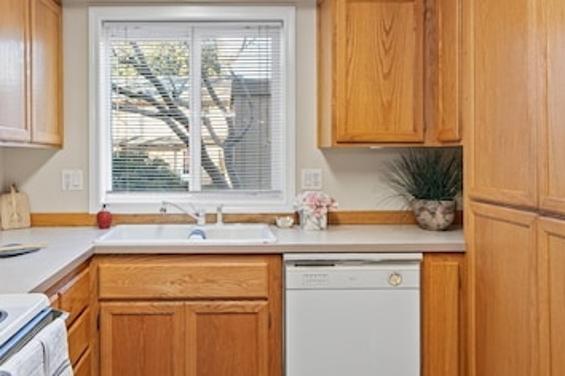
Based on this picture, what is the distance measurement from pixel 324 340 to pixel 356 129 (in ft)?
3.31

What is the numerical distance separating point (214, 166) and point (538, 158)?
170 centimetres

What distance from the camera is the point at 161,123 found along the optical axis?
3.04m

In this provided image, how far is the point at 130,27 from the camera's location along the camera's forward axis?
2.97m

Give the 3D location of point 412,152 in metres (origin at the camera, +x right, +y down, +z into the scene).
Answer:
(0.70, -0.20, 3.10)

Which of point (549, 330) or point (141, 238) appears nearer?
point (549, 330)

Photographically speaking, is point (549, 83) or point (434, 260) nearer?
point (549, 83)

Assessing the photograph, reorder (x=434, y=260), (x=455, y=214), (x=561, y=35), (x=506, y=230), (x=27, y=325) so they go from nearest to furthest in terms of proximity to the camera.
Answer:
(x=27, y=325) → (x=561, y=35) → (x=506, y=230) → (x=434, y=260) → (x=455, y=214)

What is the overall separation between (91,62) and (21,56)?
2.16 feet

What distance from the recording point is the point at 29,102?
2.37 metres

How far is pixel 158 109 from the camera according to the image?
3.03 metres

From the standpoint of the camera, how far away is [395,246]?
251cm

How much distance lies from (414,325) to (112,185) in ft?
5.62

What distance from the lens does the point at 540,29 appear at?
1.86 metres

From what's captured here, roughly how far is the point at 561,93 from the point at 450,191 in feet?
4.03

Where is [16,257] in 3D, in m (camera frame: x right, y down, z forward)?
(-0.99, 0.26, 2.00)

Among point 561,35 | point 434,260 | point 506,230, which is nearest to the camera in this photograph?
point 561,35

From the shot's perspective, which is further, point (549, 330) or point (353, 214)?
point (353, 214)

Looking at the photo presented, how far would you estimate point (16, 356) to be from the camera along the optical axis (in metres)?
1.23

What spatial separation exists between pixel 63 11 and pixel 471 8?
206 centimetres

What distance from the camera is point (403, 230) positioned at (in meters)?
2.92

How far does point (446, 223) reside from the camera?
2870mm

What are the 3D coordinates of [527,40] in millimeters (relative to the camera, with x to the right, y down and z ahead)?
(820, -503, 1944)
